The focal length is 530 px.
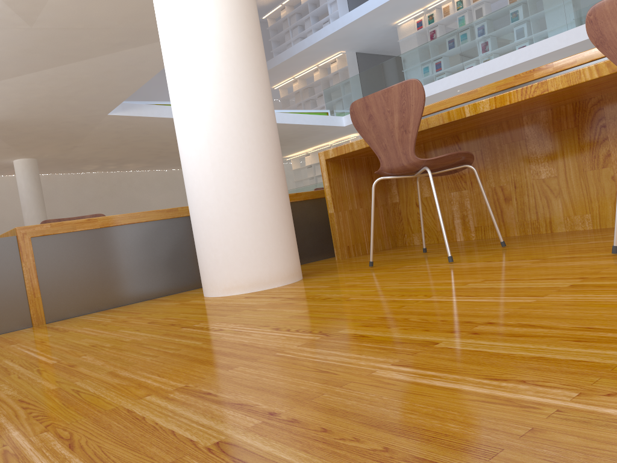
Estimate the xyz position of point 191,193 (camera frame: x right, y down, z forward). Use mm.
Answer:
(-476, -155, 2170)

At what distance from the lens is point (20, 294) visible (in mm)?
2160

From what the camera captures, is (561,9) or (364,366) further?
(561,9)

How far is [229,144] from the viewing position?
2081 mm

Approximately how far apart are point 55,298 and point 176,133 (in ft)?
2.81

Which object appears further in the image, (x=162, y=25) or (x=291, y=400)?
(x=162, y=25)

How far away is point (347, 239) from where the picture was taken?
2.96 meters

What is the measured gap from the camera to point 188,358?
111 centimetres

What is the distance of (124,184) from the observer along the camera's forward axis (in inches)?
532

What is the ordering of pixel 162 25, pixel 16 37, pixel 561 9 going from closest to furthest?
pixel 162 25, pixel 16 37, pixel 561 9

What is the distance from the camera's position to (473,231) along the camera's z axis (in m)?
2.77

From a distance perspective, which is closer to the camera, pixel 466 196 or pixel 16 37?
pixel 466 196

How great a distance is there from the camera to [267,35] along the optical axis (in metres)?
16.8

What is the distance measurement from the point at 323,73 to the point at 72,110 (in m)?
7.27

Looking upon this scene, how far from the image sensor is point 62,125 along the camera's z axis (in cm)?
891

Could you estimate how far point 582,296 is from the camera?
1069 mm

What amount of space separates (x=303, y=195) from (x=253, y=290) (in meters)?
1.12

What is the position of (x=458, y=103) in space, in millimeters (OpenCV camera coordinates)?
(779, -663, 2781)

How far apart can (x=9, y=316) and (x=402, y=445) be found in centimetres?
205

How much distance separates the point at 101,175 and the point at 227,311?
12601 mm

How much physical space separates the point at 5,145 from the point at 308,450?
1044cm

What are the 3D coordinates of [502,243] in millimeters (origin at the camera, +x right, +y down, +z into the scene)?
(789, 48, 2170)

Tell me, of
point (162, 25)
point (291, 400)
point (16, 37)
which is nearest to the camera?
point (291, 400)
